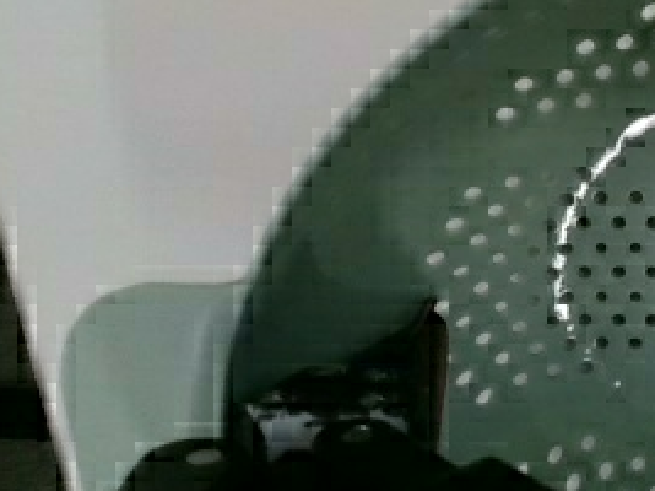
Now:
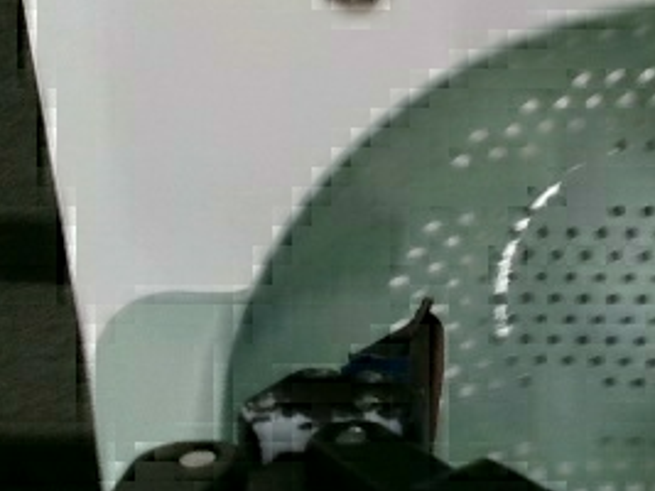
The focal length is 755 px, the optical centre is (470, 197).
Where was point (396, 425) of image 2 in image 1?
on the gripper
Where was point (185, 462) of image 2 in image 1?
on the gripper
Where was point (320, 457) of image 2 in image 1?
on the gripper
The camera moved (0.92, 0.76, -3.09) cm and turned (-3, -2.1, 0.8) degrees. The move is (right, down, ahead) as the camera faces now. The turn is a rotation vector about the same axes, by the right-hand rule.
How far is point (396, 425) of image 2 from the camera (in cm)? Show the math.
In image 1: it moves with the camera, so can't triangulate
Estimated depth ≈ 10.8 cm
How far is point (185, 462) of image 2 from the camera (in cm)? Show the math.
In image 1: it moves with the camera, so can't triangulate
Estimated depth ≈ 9.5 cm
